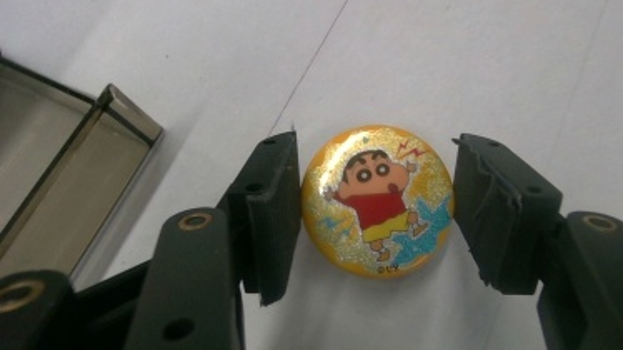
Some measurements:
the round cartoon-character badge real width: 0.041 meters
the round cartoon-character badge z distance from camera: 0.095 meters
